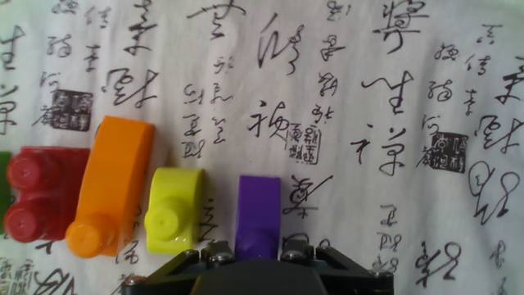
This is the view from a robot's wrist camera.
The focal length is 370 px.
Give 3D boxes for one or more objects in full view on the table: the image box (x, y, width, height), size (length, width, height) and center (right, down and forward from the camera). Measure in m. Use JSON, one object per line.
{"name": "yellow-green toy block", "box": [145, 167, 58, 88], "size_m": [0.058, 0.032, 0.055], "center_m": [-0.060, 0.044, 0.262]}
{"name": "orange toy block", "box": [66, 116, 89, 142], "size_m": [0.091, 0.034, 0.056], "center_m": [-0.103, 0.025, 0.260]}

